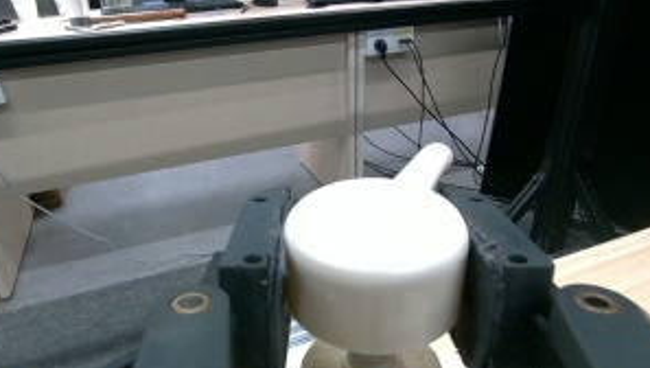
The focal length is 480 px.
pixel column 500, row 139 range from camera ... 1.454 meters
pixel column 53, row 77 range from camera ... 1.280 meters
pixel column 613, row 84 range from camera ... 1.276 meters
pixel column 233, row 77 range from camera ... 1.477 meters
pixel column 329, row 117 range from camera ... 1.654 meters
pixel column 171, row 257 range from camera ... 1.646 meters
